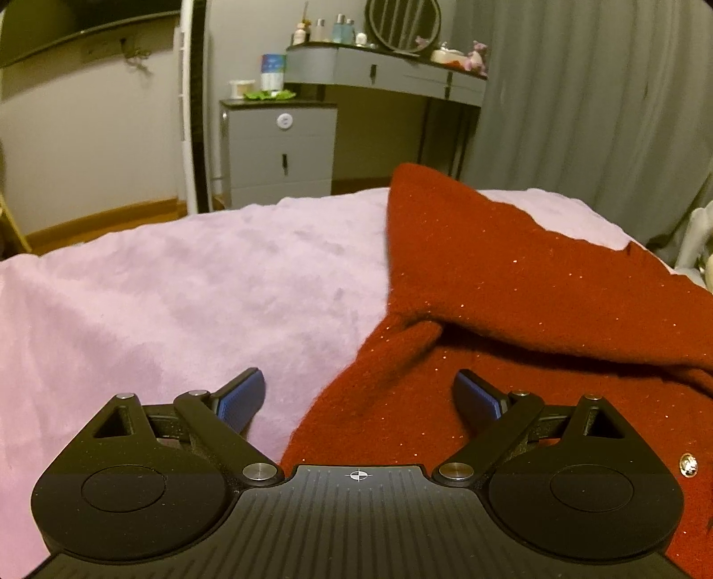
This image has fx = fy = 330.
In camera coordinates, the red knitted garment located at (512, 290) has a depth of 7.4 in.
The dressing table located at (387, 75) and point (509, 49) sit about 24.3 in from each other.
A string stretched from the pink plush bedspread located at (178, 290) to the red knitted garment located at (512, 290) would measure 8.6 in.
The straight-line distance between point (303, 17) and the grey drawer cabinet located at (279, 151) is 27.2 in.
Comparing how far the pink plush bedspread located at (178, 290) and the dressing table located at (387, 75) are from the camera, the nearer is the pink plush bedspread.
